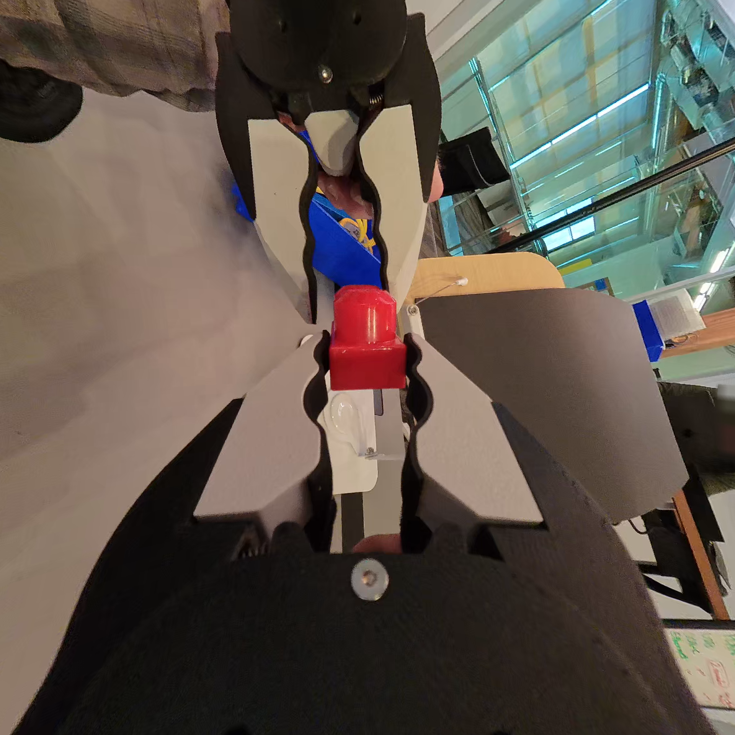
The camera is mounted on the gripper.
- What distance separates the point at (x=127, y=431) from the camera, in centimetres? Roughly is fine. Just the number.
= 26
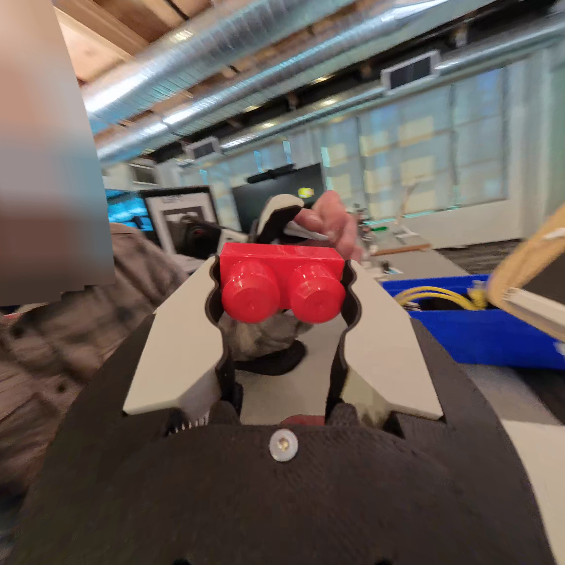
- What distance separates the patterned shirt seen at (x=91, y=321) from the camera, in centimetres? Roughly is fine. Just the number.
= 35
